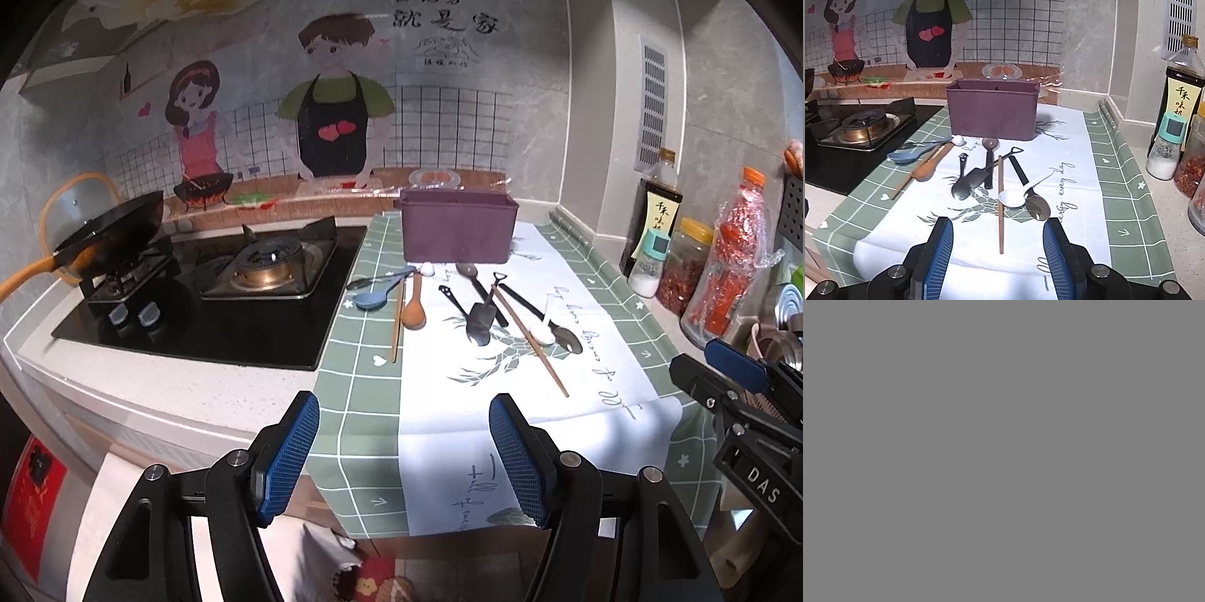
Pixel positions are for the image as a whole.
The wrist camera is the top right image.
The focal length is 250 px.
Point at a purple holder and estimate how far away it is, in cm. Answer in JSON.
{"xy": [993, 108], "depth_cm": 48.9}
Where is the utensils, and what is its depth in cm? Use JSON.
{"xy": [986, 176], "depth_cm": 39.9}
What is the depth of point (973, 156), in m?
0.461
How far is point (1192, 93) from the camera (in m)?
0.340
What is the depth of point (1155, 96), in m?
0.445
